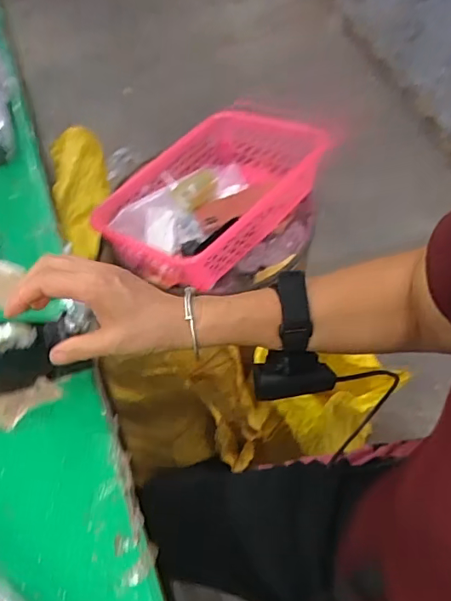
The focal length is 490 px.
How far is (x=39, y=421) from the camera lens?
17.90 inches

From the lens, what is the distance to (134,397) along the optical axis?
836 mm

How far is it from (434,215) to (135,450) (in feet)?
3.56

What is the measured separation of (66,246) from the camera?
2.031 feet

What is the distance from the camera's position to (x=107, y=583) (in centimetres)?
36.3

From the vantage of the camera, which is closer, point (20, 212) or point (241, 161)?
point (20, 212)

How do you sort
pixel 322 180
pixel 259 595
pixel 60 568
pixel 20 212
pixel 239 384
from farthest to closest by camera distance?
pixel 322 180
pixel 239 384
pixel 20 212
pixel 259 595
pixel 60 568

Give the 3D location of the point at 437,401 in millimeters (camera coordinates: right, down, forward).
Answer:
(489, 243, 1130)

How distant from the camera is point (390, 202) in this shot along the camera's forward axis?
1478 mm

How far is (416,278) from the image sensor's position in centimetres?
41.1

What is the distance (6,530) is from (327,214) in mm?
1225

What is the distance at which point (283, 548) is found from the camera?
484 millimetres

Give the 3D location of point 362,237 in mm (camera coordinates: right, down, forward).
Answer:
(382, -158, 1457)

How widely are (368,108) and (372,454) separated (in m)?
1.35

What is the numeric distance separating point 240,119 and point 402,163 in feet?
2.28

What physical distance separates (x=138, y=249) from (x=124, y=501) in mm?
448

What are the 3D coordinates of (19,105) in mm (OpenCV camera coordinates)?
(-295, -265, 737)

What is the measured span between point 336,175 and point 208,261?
2.648ft

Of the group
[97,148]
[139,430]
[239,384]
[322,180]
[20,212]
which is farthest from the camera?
[322,180]

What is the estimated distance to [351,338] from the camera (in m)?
0.42

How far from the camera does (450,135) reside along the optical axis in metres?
1.44

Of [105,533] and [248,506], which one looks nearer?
[105,533]

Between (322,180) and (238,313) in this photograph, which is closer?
(238,313)
